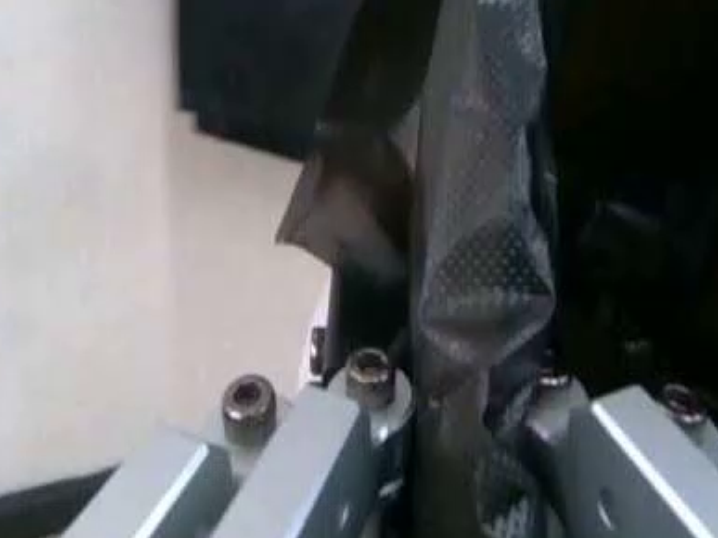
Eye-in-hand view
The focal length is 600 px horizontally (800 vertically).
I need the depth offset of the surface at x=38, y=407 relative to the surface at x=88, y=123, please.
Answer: Just about 0.10 m.
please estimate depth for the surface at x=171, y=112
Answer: Depth: 0.42 m.
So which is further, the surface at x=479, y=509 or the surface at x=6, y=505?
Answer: I think the surface at x=6, y=505.
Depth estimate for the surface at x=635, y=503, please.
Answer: About 0.08 m from the camera.
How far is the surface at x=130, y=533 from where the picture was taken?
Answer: Around 0.07 m.
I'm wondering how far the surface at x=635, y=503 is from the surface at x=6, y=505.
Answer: Estimated: 0.58 m.
